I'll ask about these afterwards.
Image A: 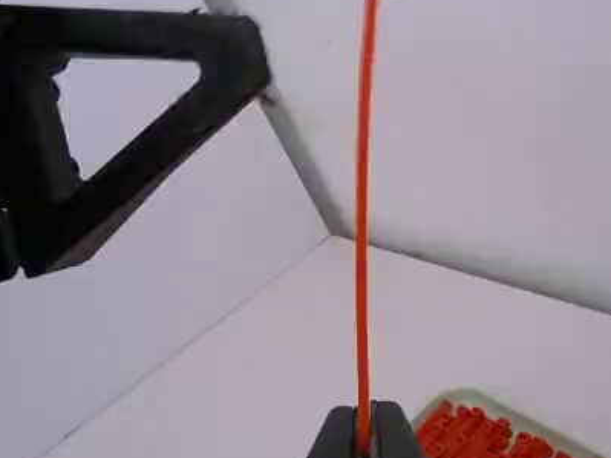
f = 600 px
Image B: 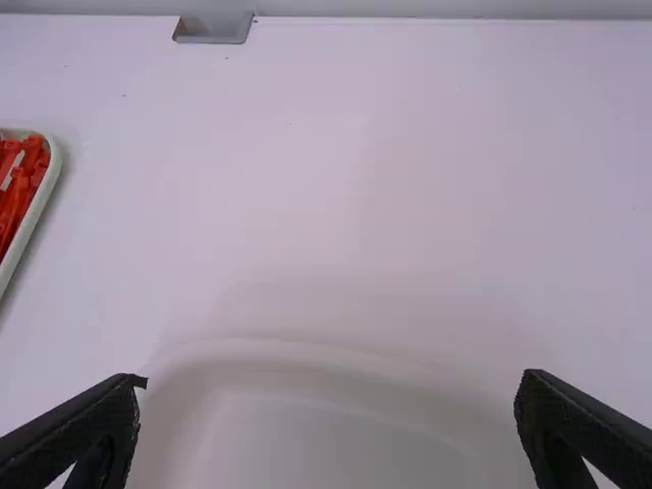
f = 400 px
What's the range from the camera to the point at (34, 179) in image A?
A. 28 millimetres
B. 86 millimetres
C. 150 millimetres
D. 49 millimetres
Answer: C. 150 millimetres
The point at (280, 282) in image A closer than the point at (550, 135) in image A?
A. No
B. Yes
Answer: A. No
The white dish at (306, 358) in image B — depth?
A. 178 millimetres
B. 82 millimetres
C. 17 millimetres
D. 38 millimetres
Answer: A. 178 millimetres
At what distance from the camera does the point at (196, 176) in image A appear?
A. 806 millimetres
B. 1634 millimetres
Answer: A. 806 millimetres
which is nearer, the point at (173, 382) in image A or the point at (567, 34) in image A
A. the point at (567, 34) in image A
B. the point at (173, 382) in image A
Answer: A. the point at (567, 34) in image A
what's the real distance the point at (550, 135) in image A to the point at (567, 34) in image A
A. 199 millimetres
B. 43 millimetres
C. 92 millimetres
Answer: C. 92 millimetres
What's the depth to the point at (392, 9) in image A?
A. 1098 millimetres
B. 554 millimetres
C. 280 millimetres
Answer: B. 554 millimetres
